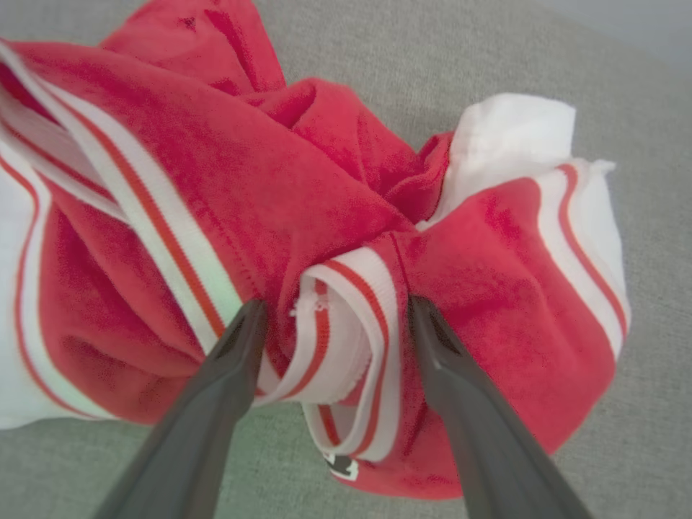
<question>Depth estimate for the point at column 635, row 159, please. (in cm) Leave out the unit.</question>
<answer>24.0</answer>
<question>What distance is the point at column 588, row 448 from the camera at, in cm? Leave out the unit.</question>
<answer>17.9</answer>
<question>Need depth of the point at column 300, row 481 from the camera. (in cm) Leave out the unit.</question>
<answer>15.9</answer>
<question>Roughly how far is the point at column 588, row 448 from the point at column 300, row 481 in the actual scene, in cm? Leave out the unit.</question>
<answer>14.5</answer>
